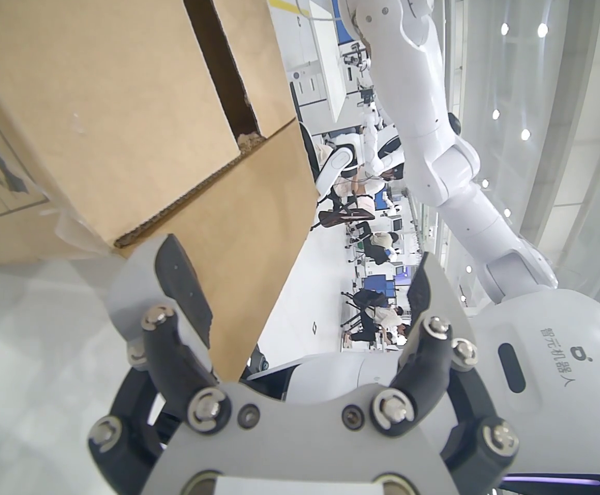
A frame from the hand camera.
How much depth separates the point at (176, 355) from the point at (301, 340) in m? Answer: 2.658 metres
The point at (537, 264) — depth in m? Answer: 0.430 metres
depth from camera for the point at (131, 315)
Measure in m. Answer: 0.081 metres
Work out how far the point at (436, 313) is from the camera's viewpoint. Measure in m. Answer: 0.088 metres
